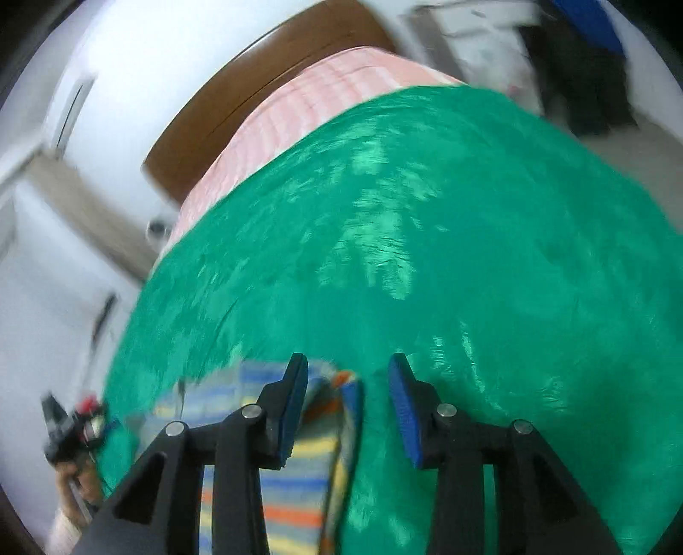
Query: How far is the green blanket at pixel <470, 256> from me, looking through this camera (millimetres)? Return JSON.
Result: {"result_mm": 202}
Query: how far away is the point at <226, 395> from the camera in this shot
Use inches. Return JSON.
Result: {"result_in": 10}
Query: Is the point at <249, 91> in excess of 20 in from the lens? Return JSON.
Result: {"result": true}
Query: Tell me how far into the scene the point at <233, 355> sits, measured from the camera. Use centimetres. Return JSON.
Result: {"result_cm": 31}
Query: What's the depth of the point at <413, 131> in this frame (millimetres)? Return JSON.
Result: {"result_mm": 399}
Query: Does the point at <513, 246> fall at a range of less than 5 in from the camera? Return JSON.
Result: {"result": false}
